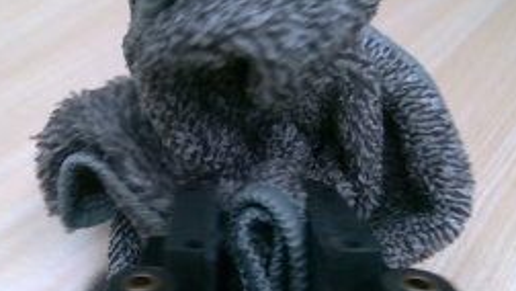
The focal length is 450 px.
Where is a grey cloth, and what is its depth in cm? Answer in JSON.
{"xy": [271, 97], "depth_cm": 8.8}
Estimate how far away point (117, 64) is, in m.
0.197
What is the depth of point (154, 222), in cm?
10.4
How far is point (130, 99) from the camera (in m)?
0.115
